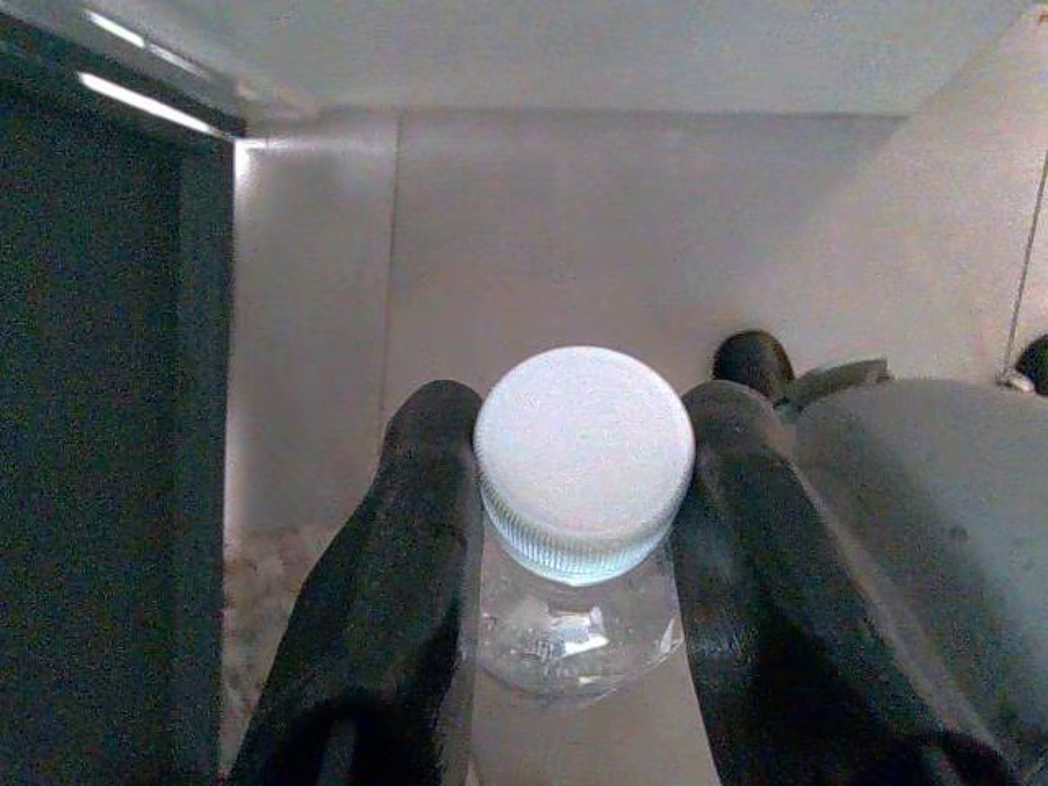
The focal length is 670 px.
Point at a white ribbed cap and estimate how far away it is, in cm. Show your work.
Location: (583, 441)
Edges: (569, 347), (605, 578)
Span in the image = √((605 − 569)² + (578 − 347)²) = 234 px
True span ≈ 3.1 cm
Distance = focal length × true span ÷ span in the image = 670 × 3.1 ÷ 234 = 8.9 cm
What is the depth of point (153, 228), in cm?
61.9
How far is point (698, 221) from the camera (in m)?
0.610
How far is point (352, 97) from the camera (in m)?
0.623
